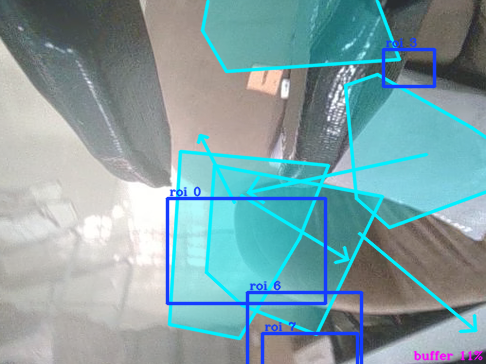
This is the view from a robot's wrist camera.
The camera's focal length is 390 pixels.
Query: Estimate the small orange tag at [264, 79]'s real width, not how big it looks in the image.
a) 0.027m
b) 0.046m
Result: b
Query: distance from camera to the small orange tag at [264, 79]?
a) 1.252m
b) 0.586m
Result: b
